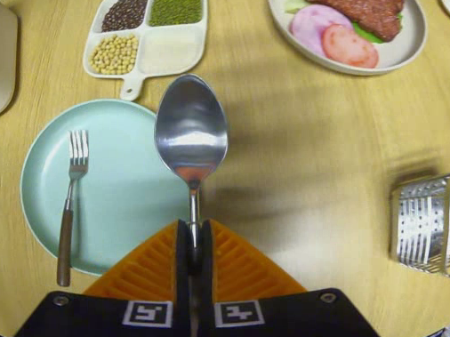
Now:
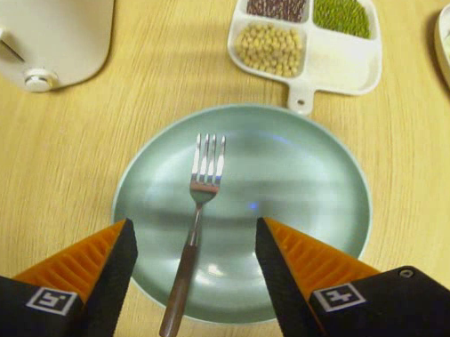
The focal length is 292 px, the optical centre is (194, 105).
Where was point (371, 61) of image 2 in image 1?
[196, 41]
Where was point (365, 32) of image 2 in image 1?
[195, 16]
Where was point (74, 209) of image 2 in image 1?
[10, 201]
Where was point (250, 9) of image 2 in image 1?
[104, 27]
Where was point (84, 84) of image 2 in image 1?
[6, 112]
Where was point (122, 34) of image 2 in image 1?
[24, 70]
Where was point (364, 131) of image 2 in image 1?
hidden
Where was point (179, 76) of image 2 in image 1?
[59, 92]
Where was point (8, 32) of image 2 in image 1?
out of view
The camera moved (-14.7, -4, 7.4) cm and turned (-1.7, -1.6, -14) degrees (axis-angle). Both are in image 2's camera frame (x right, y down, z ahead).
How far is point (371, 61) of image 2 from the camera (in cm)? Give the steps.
Match in image 1: (196, 41)
Lens distortion: too large to triangulate
Depth by eye: about 25.9 cm
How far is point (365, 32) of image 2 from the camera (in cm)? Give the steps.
Match in image 1: (195, 16)
Lens distortion: too large to triangulate
Depth by eye: about 27.7 cm
